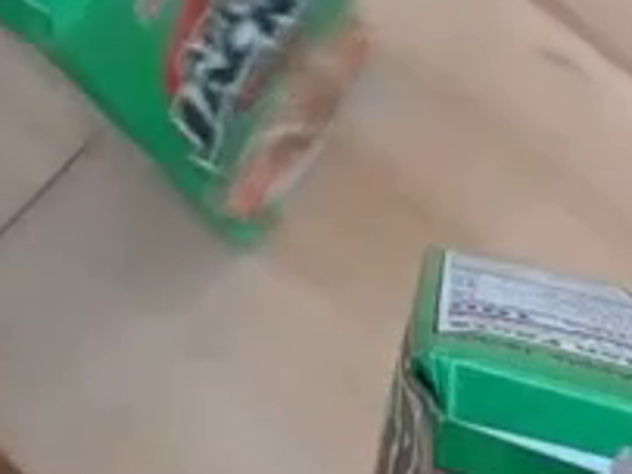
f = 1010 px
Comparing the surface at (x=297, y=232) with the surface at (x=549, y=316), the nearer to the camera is the surface at (x=549, y=316).
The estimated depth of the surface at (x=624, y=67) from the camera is 362 mm.
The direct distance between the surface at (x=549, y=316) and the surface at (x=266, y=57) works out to 165 mm.
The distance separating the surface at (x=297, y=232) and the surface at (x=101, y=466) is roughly 90 mm.
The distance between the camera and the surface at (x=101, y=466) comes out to 310 mm.
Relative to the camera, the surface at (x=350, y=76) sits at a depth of 324 mm.
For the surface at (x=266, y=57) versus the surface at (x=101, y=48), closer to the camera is the surface at (x=101, y=48).
